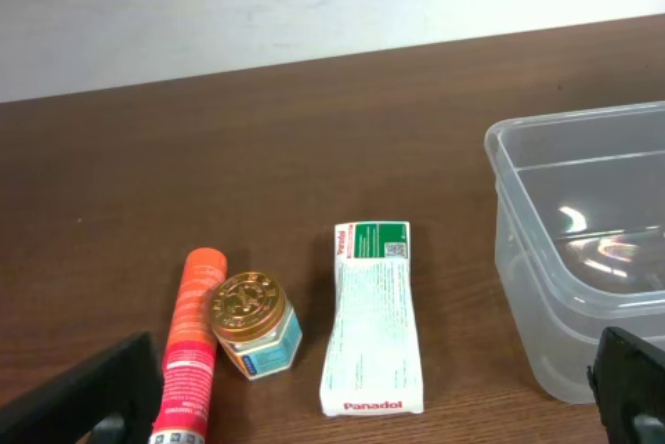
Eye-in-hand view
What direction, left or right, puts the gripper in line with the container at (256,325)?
left
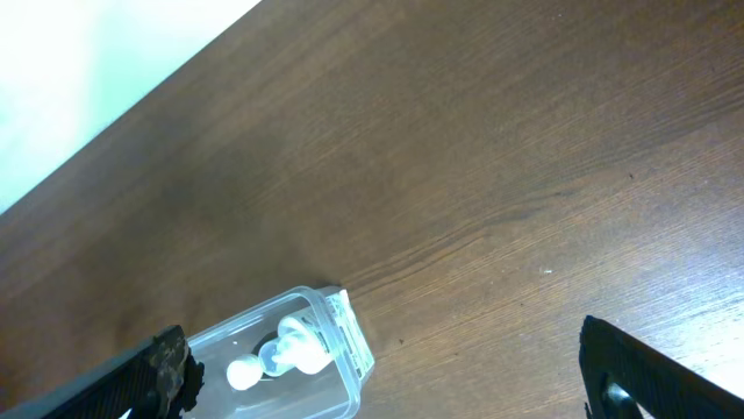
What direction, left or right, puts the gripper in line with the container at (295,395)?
left
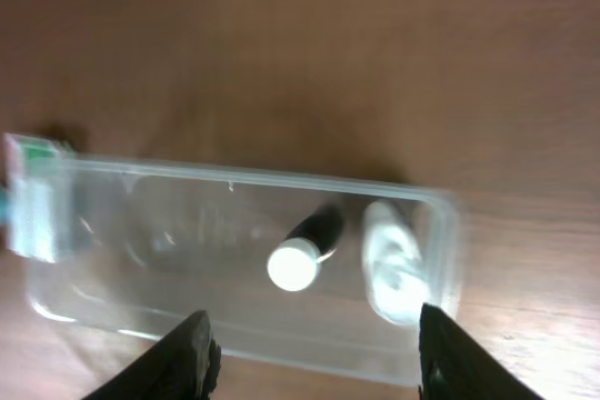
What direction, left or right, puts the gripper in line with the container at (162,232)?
left
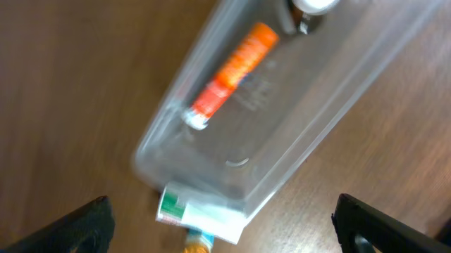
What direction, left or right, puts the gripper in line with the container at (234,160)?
right
